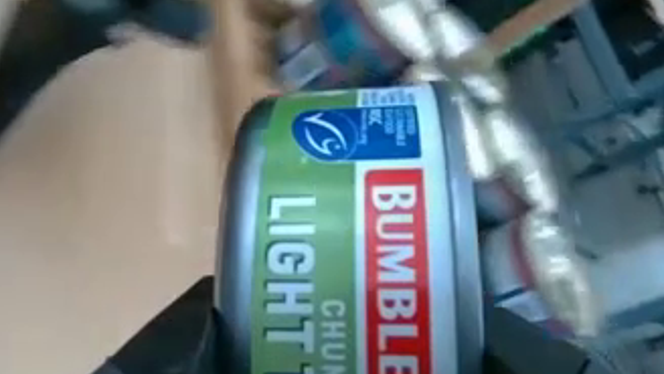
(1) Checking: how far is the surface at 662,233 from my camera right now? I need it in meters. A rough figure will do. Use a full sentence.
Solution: Measured from the camera, the surface at 662,233 is 4.02 meters away.
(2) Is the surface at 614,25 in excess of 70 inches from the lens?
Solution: Yes
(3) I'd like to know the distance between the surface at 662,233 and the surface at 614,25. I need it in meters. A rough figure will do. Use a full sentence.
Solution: The estimated distance from the surface at 614,25 to the surface at 662,233 is 1.37 meters.
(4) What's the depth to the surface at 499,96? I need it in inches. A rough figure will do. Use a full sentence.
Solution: The camera sees the surface at 499,96 at a depth of 20 inches.
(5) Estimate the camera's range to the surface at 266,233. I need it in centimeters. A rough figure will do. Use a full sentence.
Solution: Seen from the camera, the surface at 266,233 lies at a depth of 9 centimeters.
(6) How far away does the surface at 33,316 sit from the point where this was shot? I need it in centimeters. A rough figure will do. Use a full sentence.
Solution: The distance between the lens and the surface at 33,316 is 25 centimeters.
